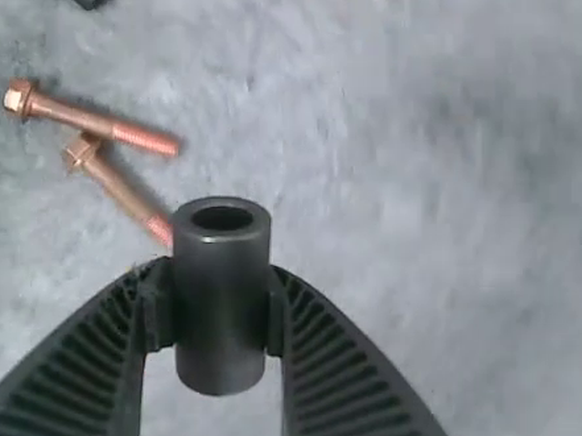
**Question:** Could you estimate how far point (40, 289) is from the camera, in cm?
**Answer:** 26.8

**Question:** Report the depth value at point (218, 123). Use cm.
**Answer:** 26.6

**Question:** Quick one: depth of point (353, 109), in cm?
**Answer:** 27.3

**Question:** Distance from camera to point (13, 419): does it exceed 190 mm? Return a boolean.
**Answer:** false

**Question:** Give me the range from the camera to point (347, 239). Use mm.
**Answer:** 282

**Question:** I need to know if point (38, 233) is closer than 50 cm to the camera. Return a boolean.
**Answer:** true

